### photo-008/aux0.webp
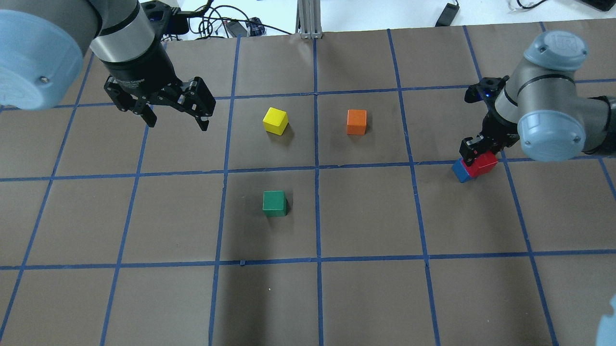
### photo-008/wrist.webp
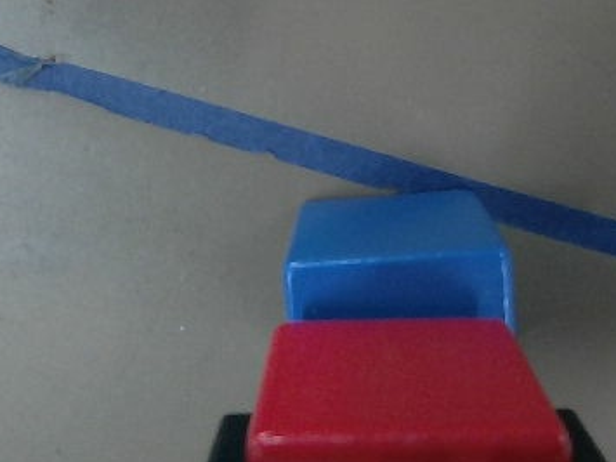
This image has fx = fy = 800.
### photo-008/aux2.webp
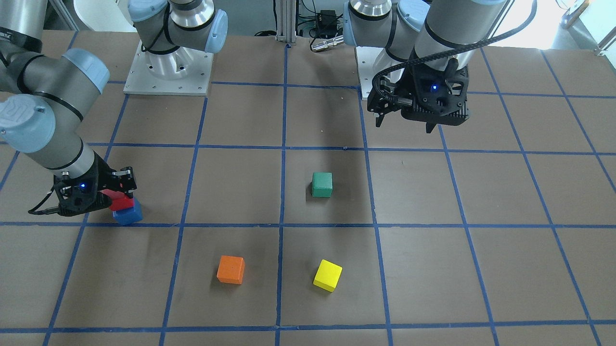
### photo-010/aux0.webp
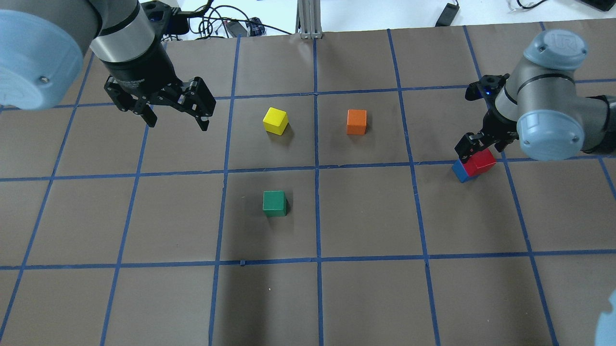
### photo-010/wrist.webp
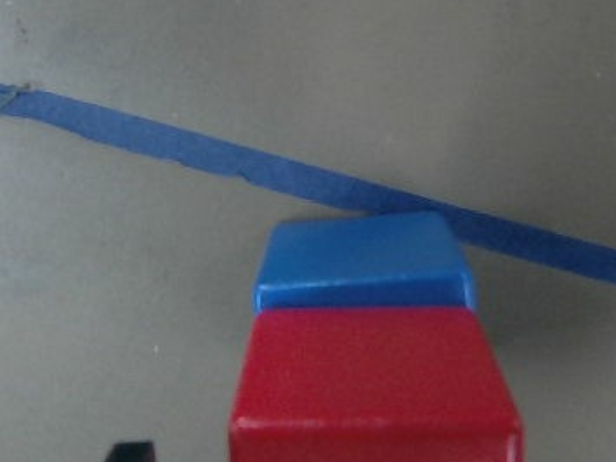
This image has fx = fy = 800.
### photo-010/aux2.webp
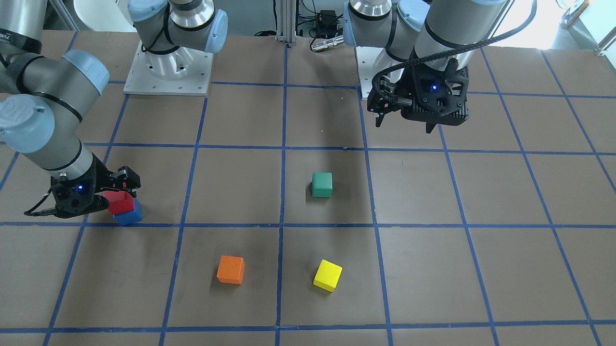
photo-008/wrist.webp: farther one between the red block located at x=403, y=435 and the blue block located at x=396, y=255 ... The blue block.
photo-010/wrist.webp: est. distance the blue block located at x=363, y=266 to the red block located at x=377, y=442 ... 5.7 cm.
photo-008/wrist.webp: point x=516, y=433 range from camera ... 12.7 cm.
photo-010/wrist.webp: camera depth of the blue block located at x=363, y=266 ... 18.8 cm.
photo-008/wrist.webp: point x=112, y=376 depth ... 24.2 cm.
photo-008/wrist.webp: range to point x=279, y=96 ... 21.4 cm.
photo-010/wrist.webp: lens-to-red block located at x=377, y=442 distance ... 13.8 cm.
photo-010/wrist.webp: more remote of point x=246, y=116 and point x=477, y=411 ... Point x=246, y=116.
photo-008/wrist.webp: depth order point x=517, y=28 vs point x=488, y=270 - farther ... Point x=517, y=28.
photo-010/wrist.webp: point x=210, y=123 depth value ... 22.1 cm.
